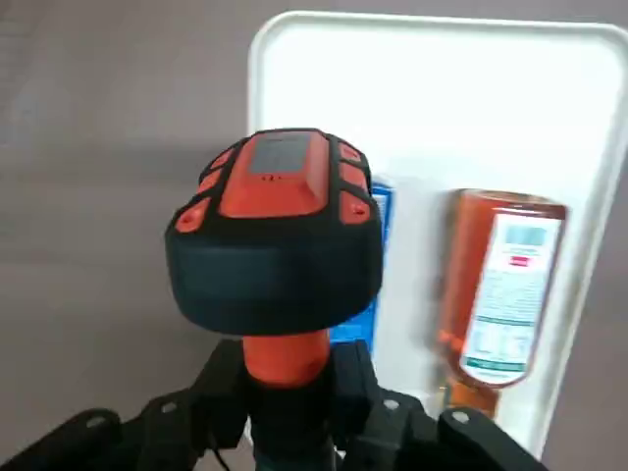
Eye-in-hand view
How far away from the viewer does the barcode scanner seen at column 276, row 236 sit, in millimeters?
82
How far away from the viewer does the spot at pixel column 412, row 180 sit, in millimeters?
291
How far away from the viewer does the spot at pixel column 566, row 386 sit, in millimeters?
321
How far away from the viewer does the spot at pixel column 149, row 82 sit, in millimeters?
294
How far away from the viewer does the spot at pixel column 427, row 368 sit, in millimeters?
331
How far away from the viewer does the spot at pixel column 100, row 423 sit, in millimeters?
90
